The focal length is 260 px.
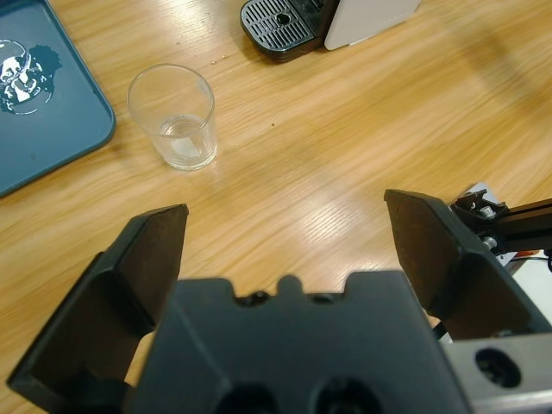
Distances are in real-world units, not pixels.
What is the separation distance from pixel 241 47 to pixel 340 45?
138mm

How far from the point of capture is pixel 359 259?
31.6 cm

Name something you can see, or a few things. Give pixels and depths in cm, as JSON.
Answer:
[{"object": "cup", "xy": [176, 116], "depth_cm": 30.6}, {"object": "blue tray", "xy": [61, 129], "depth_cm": 27.7}]

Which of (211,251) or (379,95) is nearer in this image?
(211,251)

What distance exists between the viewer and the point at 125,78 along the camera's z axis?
303 mm

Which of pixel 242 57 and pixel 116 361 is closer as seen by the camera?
pixel 116 361

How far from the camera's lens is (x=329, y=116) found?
344 millimetres

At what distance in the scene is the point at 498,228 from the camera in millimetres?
302

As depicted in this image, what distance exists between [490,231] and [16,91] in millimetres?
572

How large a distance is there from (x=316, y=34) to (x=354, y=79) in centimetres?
7.8

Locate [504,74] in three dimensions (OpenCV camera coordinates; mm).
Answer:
(375, -252, 420)

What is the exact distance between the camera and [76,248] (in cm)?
26.2

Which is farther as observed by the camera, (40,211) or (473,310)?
(40,211)

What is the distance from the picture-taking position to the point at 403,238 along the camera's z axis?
10.5 centimetres

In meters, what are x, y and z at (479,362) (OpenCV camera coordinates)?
(0.038, 0.027, 0.048)

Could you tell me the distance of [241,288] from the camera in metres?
0.285

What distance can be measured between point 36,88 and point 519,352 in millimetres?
434

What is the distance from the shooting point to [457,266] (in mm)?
74
